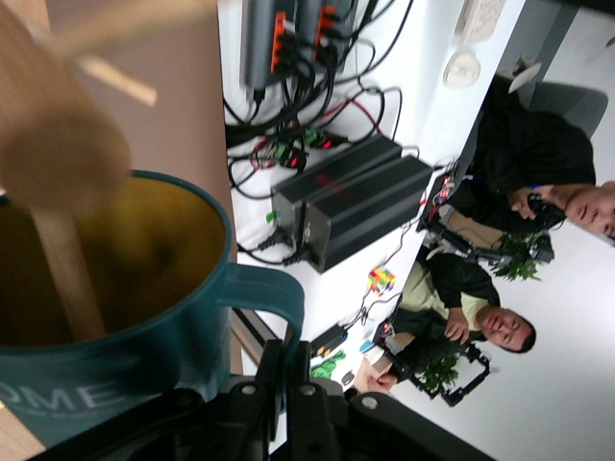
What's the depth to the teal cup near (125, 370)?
4 in
